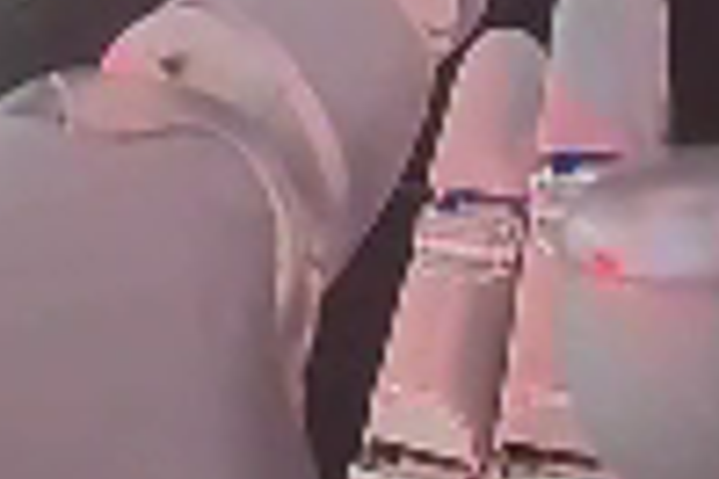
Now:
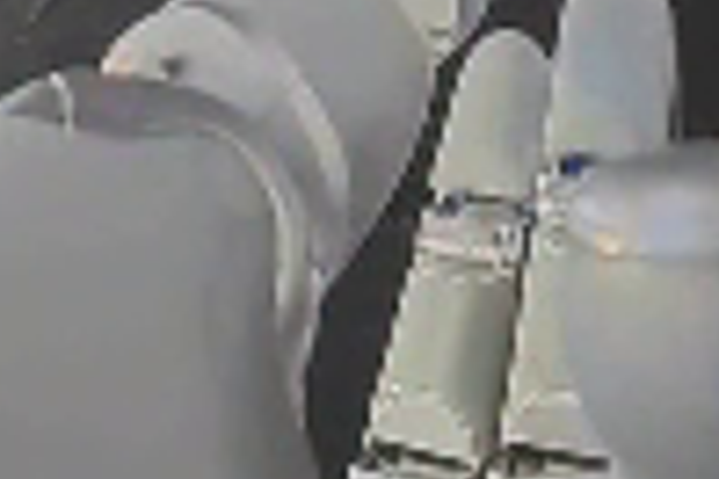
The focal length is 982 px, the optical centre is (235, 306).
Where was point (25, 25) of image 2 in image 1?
[19, 1]
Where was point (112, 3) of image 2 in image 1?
out of view
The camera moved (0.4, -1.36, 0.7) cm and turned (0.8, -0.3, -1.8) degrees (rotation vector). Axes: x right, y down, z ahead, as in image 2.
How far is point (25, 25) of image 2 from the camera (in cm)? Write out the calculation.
Match in image 1: (19, 1)
Lens distortion: too large to triangulate
Depth ≈ 105.8 cm
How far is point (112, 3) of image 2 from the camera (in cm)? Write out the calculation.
Match in image 1: out of view, so can't triangulate
Depth ≈ 100.9 cm
